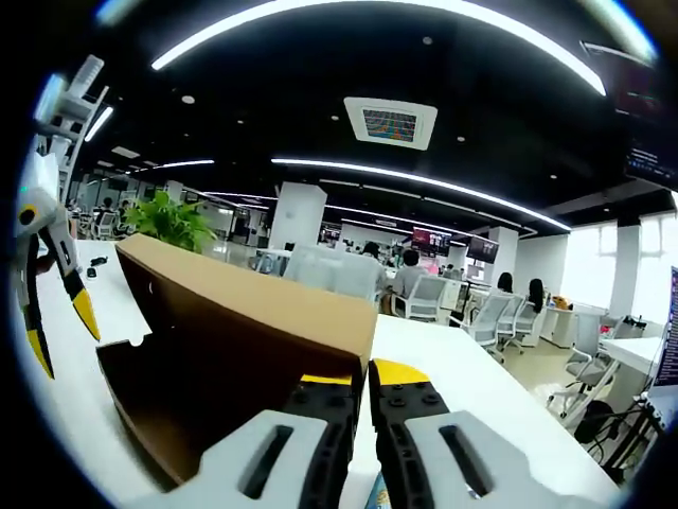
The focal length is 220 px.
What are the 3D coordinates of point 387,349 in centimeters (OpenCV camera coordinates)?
(9.4, 26.5, 61.2)

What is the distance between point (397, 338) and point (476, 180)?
3617 mm

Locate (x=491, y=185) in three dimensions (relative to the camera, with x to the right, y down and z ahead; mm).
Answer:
(2392, -1298, 3257)

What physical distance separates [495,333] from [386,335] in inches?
73.24

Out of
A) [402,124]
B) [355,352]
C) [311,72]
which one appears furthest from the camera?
[402,124]

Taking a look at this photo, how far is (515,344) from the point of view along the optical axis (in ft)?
9.309

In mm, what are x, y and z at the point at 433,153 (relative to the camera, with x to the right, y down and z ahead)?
(1164, -1562, 2901)

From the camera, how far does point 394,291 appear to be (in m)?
2.794

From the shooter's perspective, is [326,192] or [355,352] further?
[326,192]

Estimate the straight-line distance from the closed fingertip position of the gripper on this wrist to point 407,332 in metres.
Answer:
0.724

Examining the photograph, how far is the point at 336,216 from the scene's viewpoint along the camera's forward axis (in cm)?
422.9

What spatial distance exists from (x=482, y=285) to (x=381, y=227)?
2.105 meters

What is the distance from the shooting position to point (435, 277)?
2.496 metres

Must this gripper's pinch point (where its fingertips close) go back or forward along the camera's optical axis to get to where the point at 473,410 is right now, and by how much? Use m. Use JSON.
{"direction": "forward", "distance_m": 0.198}

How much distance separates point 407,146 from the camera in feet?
8.844

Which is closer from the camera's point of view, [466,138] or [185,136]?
[466,138]

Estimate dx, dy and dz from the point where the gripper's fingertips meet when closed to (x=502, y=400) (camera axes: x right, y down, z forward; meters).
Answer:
(0.329, 0.272, 0.225)

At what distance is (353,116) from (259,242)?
10.306ft

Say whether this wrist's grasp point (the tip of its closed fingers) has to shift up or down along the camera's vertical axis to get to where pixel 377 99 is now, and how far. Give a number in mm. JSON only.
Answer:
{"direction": "up", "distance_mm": 1700}

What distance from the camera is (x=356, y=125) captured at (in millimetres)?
2450

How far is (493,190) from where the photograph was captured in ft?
11.192

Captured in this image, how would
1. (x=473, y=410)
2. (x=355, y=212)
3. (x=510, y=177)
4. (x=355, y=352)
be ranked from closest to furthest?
(x=355, y=352)
(x=473, y=410)
(x=510, y=177)
(x=355, y=212)

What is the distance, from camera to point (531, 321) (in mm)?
2551

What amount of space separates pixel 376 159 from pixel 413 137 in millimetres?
1133

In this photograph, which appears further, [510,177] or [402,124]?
[510,177]

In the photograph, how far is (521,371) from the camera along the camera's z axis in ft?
6.434

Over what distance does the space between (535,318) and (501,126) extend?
9.195ft
